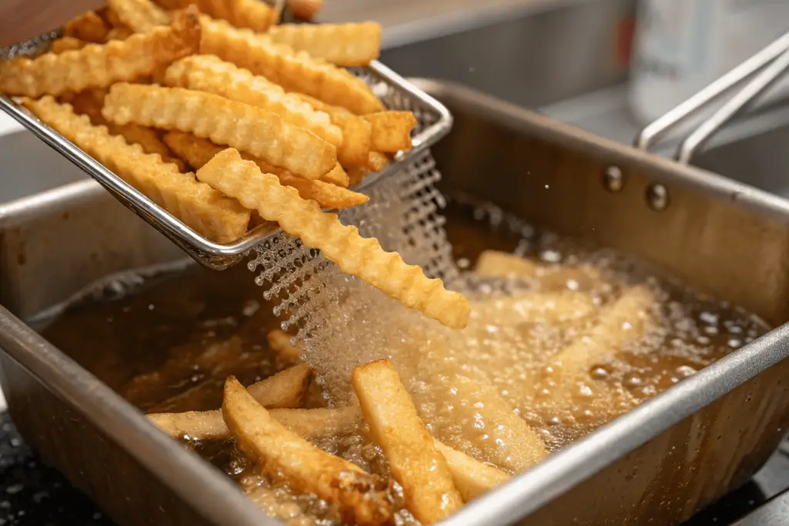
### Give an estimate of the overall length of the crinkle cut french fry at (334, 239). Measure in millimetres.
85 millimetres

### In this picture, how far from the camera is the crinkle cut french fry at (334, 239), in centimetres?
38.7 centimetres

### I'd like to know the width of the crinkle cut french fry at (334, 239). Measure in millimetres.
10 millimetres

